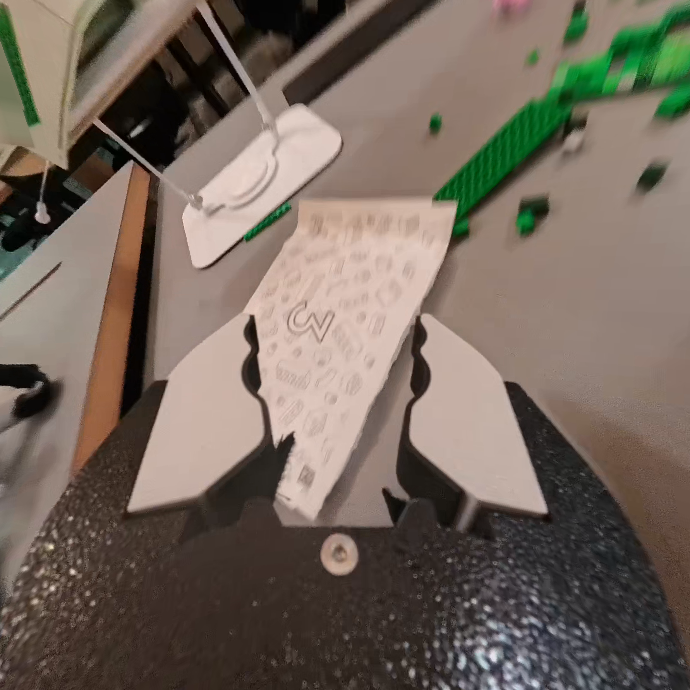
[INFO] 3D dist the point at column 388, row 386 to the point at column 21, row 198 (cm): 232.4
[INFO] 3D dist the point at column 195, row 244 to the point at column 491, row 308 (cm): 35.9
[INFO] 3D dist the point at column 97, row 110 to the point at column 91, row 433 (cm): 28.3
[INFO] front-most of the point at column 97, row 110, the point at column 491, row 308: point at column 491, row 308
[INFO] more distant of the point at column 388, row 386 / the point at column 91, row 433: point at column 91, row 433
